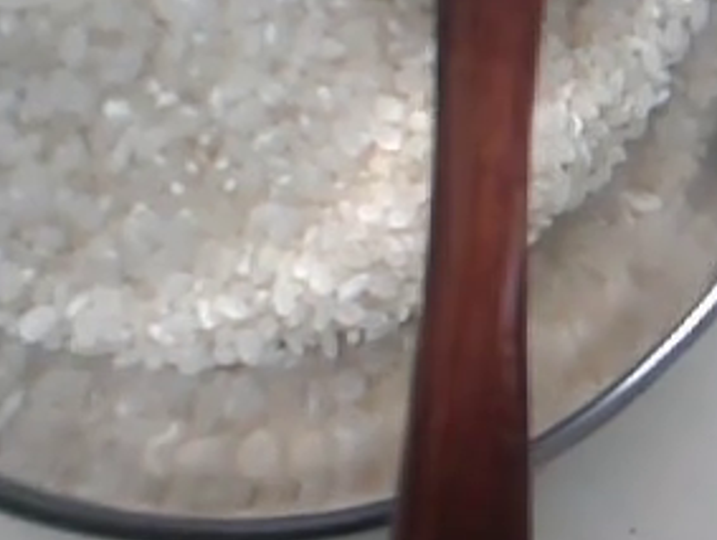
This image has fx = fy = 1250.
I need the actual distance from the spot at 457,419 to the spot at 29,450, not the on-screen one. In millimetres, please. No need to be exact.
52 mm
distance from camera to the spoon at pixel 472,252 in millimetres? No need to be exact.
103 mm
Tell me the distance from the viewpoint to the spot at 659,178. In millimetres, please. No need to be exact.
179 mm
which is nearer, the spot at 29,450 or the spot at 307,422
the spot at 29,450
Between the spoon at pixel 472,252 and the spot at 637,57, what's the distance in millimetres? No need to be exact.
72 mm
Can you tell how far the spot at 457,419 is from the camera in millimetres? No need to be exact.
102 mm
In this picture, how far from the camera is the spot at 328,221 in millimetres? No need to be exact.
156 mm
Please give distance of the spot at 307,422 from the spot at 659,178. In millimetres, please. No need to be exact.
64 mm
